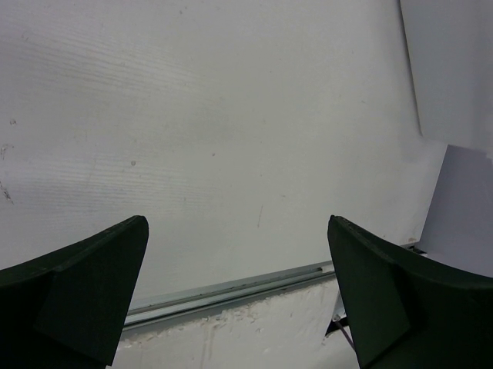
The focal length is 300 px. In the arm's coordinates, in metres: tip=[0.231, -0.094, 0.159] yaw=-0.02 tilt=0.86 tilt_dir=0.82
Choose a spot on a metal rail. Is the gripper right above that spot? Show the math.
Metal rail: at (231, 288)
Going straight down, the gripper lands at: (132, 166)
Offset right in the picture ≈ 0.110 m
Offset up in the picture ≈ -0.179 m
Picture right, in the arm's axes = (cos(yaw), sin(yaw)) = (cos(-0.02), sin(-0.02)) = (1.000, -0.020)
Picture up, in the arm's axes = (-sin(yaw), cos(yaw)) = (0.020, 1.000)
Move = offset right × picture right + offset up × picture up = 0.110 × (1.000, -0.020) + (-0.179) × (0.020, 1.000) = (0.106, -0.181) m
Goal = tip + move = (0.231, -0.094) + (0.106, -0.181) = (0.337, -0.275) m
Distance to move = √(0.106² + (-0.181)²) = 0.210 m
Lined up (within 0.02 m)? 0.210 ≥ 0.02, so no
